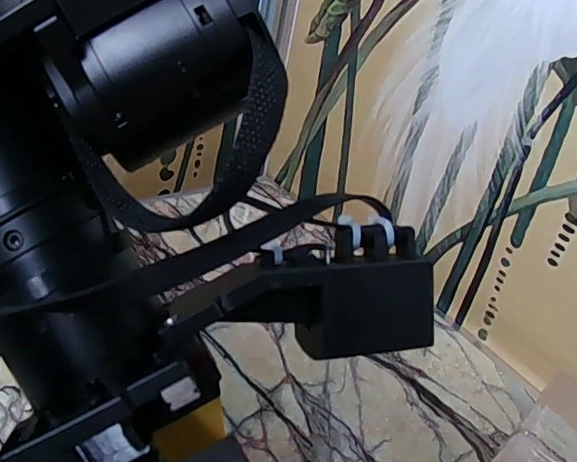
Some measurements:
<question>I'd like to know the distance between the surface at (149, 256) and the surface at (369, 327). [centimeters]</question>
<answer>Approx. 42.7 cm.</answer>
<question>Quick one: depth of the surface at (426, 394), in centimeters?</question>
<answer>Approx. 51.0 cm.</answer>
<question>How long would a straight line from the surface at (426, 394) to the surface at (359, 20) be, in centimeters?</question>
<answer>Approx. 41.1 cm.</answer>
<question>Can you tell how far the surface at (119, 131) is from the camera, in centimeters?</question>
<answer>Approx. 16.7 cm.</answer>
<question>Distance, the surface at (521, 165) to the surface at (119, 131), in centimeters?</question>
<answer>Approx. 47.0 cm.</answer>
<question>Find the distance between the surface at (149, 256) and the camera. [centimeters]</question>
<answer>Approx. 59.4 cm.</answer>
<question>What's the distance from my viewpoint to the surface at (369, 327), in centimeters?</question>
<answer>Approx. 20.0 cm.</answer>
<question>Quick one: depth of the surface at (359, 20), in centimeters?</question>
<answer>Approx. 66.3 cm.</answer>
